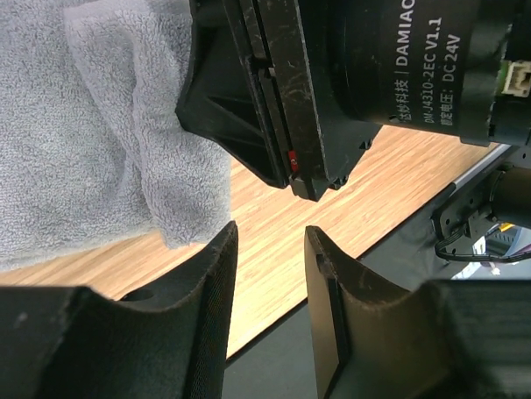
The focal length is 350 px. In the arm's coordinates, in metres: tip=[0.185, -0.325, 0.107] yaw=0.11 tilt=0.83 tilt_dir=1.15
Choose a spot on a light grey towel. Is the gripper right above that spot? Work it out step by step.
Light grey towel: pixel (102, 167)
Going straight down, the gripper lands at: (221, 202)
Error right in the picture ≈ -0.061 m
Error up in the picture ≈ 0.022 m
Picture right, in the arm's axes = (cos(yaw), sin(yaw)) = (cos(0.11), sin(0.11)) = (0.994, 0.110)
Picture up, in the arm's axes = (-sin(yaw), cos(yaw)) = (-0.110, 0.994)
Move = error right × picture right + error up × picture up = -0.061 × (0.994, 0.110) + 0.022 × (-0.110, 0.994) = (-0.063, 0.015) m
New position = tip + move = (0.185, -0.325) + (-0.063, 0.015) = (0.122, -0.310) m
Length of the move = √((-0.063)² + 0.015²) = 0.065 m
Lined up (within 0.02 m)? 0.065 ≥ 0.02, so no
